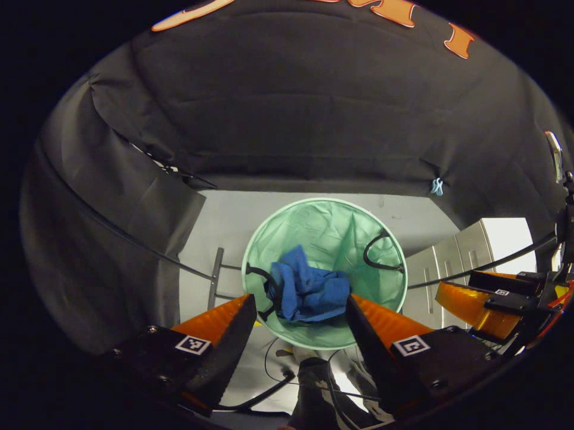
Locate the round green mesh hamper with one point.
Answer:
[335, 224]

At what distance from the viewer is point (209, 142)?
67.7cm

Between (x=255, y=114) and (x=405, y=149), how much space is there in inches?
25.09

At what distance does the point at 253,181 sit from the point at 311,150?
1.137 ft

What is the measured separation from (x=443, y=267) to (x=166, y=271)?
1160 mm

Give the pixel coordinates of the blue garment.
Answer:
[308,291]

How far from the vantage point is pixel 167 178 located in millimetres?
747

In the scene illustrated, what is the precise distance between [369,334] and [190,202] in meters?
1.025

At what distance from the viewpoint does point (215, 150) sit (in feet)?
2.376

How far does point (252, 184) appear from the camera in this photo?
37.31 inches

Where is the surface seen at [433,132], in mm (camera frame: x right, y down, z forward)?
(585, -394, 540)

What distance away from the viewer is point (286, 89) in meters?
0.467

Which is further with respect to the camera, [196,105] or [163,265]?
[163,265]

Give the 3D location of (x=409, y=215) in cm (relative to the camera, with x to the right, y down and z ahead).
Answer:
(72.8, -0.1, 97.1)

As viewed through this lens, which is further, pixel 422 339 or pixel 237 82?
pixel 237 82

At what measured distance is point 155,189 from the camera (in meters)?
0.699

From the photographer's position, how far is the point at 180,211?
87.6 cm

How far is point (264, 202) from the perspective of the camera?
984mm

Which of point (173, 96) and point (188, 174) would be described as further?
point (188, 174)
